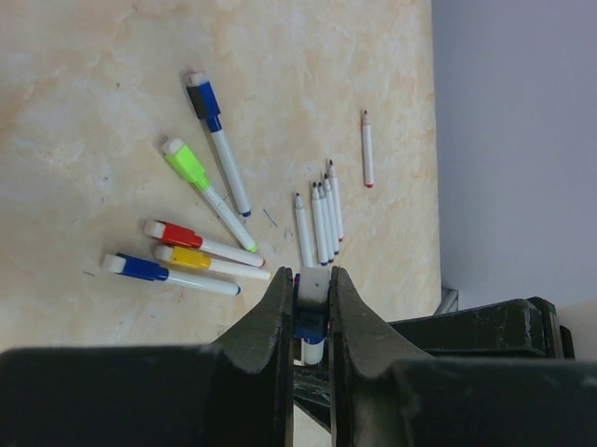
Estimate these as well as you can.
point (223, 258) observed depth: 31.2 cm.
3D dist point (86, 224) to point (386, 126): 35.9 cm.
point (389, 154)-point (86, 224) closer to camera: Point (86, 224).
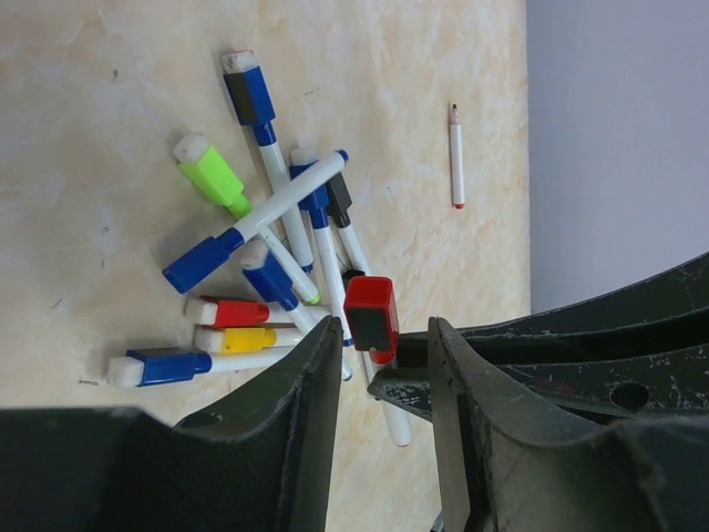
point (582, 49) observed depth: 54.0 cm.
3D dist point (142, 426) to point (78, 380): 16.8 cm.
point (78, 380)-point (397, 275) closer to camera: Point (78, 380).
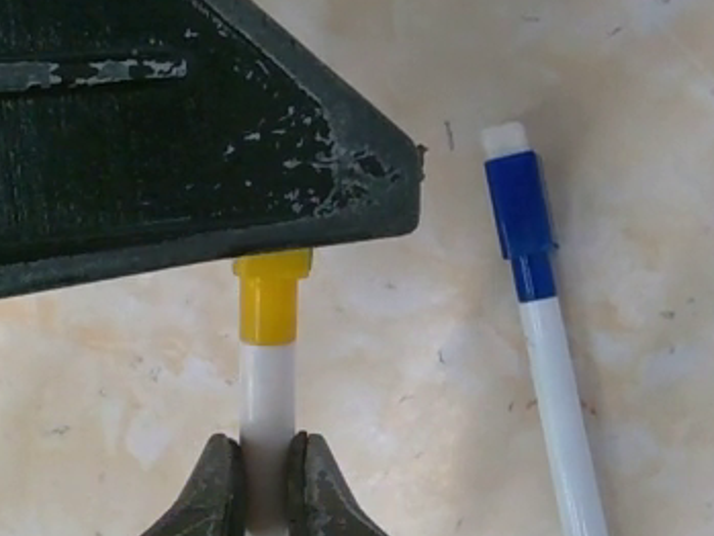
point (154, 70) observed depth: 10.7 cm.
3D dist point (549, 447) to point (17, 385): 16.1 cm.
